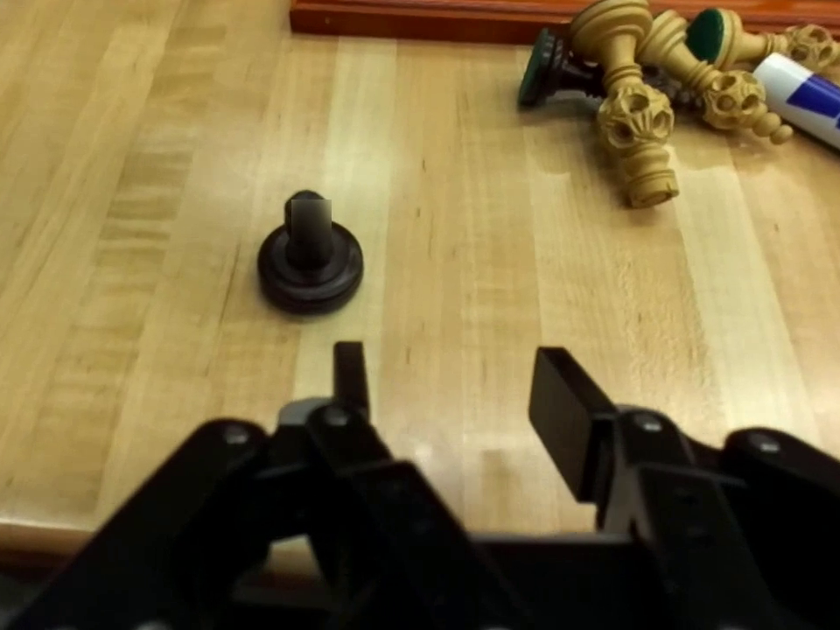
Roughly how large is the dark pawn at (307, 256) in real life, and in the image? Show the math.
Physical size ≈ 3.5 cm
Edges: (269, 234), (358, 285)
Size in pixels = sqrt((358 - 269)^2 + (285 - 234)^2) = 103 px
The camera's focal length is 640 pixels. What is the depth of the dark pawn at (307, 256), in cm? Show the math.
Distance = focal length * physical size / size in pixels = 640 * 3.5 / 103 = 21.7 cm
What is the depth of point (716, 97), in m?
0.244
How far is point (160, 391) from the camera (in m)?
0.205
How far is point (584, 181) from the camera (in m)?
0.245
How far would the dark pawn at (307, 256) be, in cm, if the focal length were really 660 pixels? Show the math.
Distance = focal length * physical size / size in pixels = 660 * 3.5 / 103 = 22.4 cm
